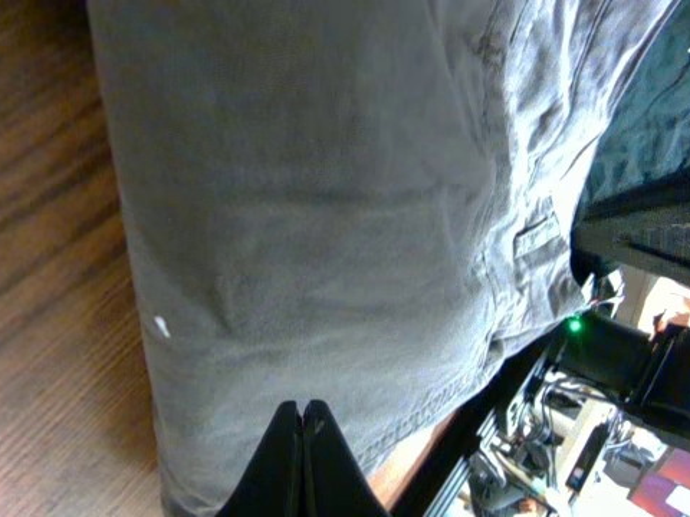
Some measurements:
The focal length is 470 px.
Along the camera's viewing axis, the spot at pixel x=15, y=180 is 89 mm out.
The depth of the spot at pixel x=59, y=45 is 87 mm.
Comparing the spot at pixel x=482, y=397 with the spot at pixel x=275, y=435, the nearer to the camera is the spot at pixel x=275, y=435.
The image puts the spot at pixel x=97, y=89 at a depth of 95 mm.
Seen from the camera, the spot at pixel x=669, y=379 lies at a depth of 366 mm.
